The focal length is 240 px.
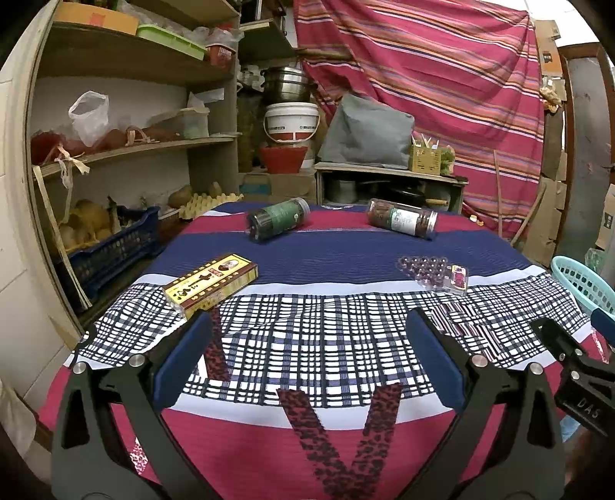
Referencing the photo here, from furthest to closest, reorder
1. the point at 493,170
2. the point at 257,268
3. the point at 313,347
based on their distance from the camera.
the point at 493,170 → the point at 257,268 → the point at 313,347

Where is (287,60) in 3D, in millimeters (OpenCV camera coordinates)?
(-126, -1168, 1173)

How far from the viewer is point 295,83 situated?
1067mm

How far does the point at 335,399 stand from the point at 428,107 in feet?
5.105

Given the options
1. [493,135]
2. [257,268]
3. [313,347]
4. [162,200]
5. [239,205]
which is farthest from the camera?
[493,135]

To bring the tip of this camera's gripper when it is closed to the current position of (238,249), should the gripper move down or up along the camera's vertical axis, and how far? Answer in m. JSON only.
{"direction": "up", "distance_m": 0.027}

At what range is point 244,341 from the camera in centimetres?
21.1

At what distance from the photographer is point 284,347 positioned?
0.682 feet

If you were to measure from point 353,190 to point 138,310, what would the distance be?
1100mm

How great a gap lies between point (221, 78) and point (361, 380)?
110.6 centimetres

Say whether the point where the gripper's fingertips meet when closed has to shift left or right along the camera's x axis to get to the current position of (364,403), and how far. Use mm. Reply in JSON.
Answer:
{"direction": "right", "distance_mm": 44}

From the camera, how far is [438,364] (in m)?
0.072

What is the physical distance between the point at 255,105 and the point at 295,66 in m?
0.398

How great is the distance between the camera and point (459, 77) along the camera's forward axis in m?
0.984

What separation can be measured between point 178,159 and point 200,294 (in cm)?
91.5

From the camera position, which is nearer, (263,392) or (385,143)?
(263,392)

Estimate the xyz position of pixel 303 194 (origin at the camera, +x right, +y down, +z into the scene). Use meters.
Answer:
(-0.017, -0.215, 0.987)

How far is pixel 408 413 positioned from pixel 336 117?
1264 mm

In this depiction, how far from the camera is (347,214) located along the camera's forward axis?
531mm

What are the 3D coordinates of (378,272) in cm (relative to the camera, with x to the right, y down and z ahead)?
(10.1, 3.8, 32.7)

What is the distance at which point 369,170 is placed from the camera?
1.009 metres

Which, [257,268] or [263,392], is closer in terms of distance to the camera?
[263,392]

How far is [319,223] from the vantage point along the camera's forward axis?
1.642 ft

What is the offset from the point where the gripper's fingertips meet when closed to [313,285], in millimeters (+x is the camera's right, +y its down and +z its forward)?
(8, 17, 170)

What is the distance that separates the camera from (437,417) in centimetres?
12.3

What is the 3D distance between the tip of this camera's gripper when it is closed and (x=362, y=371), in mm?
100

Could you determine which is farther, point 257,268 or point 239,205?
point 239,205
